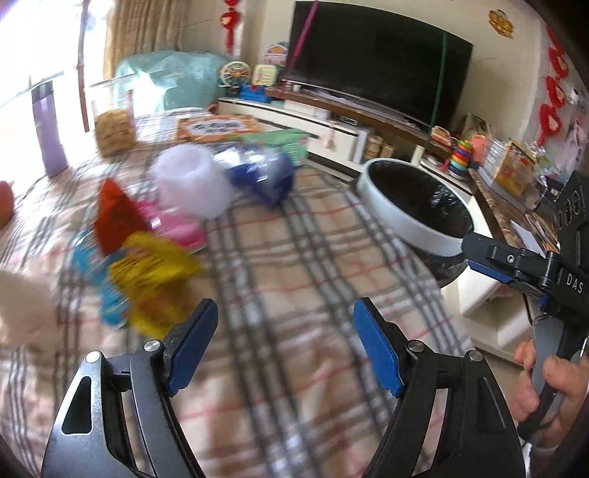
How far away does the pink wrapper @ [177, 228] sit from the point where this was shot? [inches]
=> 7.0
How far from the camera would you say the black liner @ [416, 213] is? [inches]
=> 14.8
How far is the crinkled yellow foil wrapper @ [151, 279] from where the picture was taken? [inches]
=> 4.5
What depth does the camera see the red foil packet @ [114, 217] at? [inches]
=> 5.5
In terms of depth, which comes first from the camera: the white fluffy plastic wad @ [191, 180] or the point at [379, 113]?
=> white fluffy plastic wad @ [191, 180]
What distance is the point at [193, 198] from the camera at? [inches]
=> 7.4
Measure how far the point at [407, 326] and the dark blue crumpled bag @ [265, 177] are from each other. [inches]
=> 7.0
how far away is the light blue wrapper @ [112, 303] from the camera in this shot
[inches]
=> 5.1
